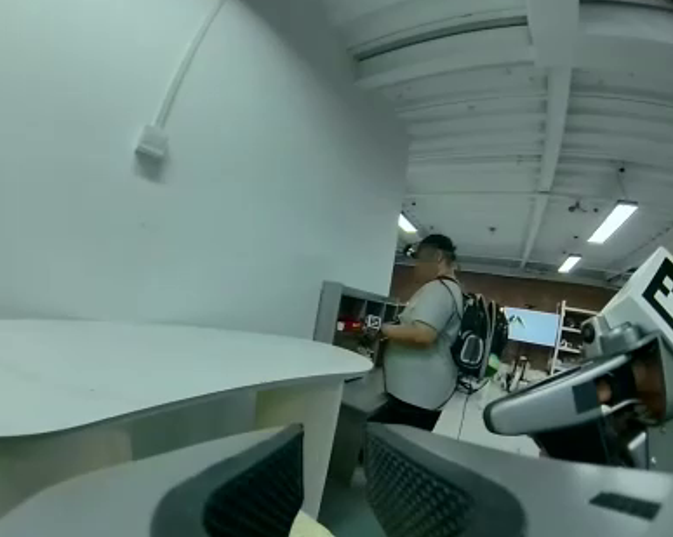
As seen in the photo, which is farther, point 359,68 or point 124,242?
point 359,68

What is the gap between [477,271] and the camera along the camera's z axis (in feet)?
15.624

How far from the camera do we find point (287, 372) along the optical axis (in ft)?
1.968

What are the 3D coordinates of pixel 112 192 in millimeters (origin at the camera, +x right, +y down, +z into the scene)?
(-670, -245, 639)

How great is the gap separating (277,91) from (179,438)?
155.3 centimetres

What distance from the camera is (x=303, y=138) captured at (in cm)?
126.7

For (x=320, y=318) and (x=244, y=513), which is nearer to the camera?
(x=244, y=513)

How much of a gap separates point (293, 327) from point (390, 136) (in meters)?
1.676

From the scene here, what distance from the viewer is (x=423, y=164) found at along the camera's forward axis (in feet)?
8.921

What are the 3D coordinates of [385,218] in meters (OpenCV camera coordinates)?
(0.379, -0.397, 2.030)

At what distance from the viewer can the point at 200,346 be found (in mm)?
658

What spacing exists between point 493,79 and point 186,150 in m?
1.873

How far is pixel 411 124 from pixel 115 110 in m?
2.186

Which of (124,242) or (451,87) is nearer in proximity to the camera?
(124,242)

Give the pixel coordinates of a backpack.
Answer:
[475,336]

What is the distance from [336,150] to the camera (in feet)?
4.883

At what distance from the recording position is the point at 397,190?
216.8cm

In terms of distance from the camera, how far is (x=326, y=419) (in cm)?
68.6
